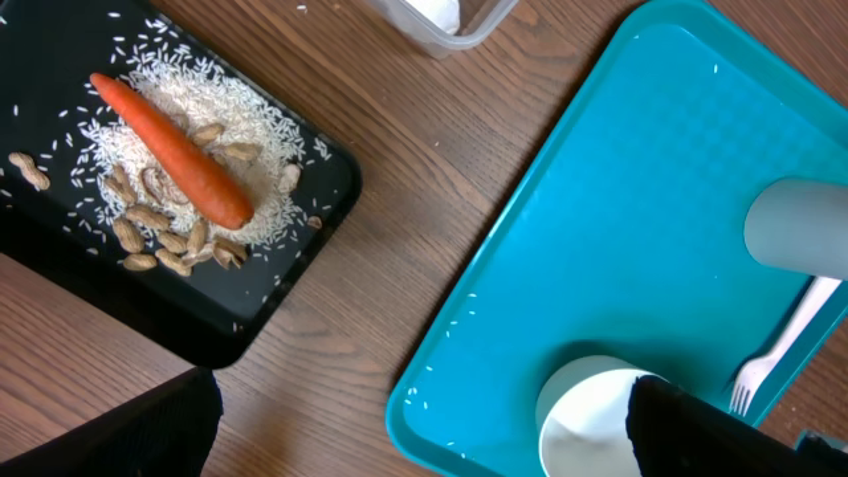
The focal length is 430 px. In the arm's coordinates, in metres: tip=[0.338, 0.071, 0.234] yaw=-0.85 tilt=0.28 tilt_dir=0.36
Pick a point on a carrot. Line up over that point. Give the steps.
Carrot: pixel (172, 149)
Where the gripper would land: (394, 222)
Error right in the image ≈ -0.144 m
Error up in the image ≈ 0.054 m
Image right, in the arm's axes = (cos(yaw), sin(yaw)) = (cos(-0.85), sin(-0.85)) = (0.660, -0.751)
Image up, in the arm's axes = (-sin(yaw), cos(yaw)) = (0.751, 0.660)
Move = error right × image right + error up × image up = -0.144 × (0.660, -0.751) + 0.054 × (0.751, 0.660) = (-0.054, 0.144) m
Goal = tip + move = (0.338, 0.071) + (-0.054, 0.144) = (0.284, 0.215) m
Distance to move = √((-0.054)² + 0.144²) = 0.154 m
Lined up to begin with (within 0.02 m)? 0.154 ≥ 0.02, so no
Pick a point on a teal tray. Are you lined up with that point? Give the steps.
Teal tray: pixel (623, 199)
Where the gripper would land: (394, 222)
Error right in the image ≈ 0.179 m
Error up in the image ≈ 0.017 m
Image right, in the arm's axes = (cos(yaw), sin(yaw)) = (cos(-0.85), sin(-0.85)) = (0.660, -0.751)
Image up, in the arm's axes = (-sin(yaw), cos(yaw)) = (0.751, 0.660)
Move = error right × image right + error up × image up = 0.179 × (0.660, -0.751) + 0.017 × (0.751, 0.660) = (0.131, -0.123) m
Goal = tip + move = (0.338, 0.071) + (0.131, -0.123) = (0.469, -0.052) m
Distance to move = √(0.131² + (-0.123)²) = 0.180 m
Lined up (within 0.02 m)? 0.180 ≥ 0.02, so no
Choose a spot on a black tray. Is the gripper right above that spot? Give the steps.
Black tray: pixel (53, 252)
Where the gripper would land: (394, 222)
Error right in the image ≈ -0.240 m
Error up in the image ≈ -0.018 m
Image right, in the arm's axes = (cos(yaw), sin(yaw)) = (cos(-0.85), sin(-0.85)) = (0.660, -0.751)
Image up, in the arm's axes = (-sin(yaw), cos(yaw)) = (0.751, 0.660)
Move = error right × image right + error up × image up = -0.240 × (0.660, -0.751) + (-0.018) × (0.751, 0.660) = (-0.172, 0.168) m
Goal = tip + move = (0.338, 0.071) + (-0.172, 0.168) = (0.166, 0.239) m
Distance to move = √((-0.172)² + 0.168²) = 0.240 m
Lined up (within 0.02 m)? 0.240 ≥ 0.02, so no
